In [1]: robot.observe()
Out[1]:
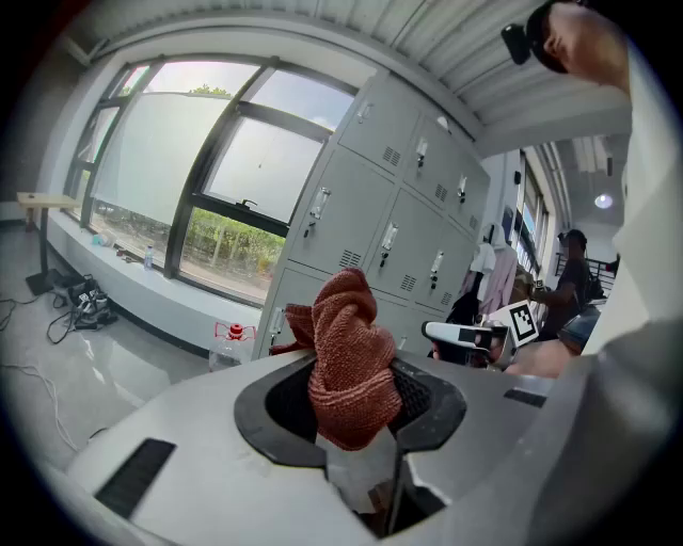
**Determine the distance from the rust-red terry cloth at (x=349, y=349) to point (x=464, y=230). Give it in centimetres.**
about 93.2 cm

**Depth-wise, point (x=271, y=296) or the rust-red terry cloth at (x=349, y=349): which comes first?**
the rust-red terry cloth at (x=349, y=349)

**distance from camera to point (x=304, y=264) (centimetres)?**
about 54.3 cm

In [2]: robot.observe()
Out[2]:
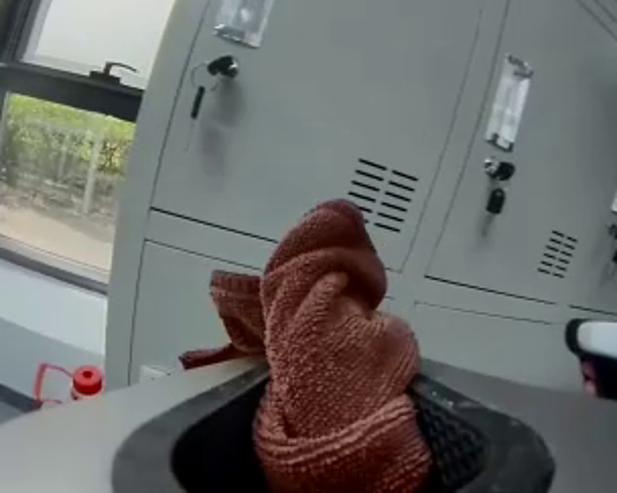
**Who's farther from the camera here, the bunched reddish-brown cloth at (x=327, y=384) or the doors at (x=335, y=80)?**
the doors

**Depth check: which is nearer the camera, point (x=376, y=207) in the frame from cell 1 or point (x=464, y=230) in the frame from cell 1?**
point (x=376, y=207) in the frame from cell 1

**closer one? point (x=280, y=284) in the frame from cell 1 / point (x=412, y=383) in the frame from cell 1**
point (x=412, y=383) in the frame from cell 1

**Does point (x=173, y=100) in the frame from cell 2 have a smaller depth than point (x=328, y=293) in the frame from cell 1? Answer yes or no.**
no

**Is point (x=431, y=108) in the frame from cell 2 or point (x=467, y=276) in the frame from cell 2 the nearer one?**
point (x=431, y=108) in the frame from cell 2

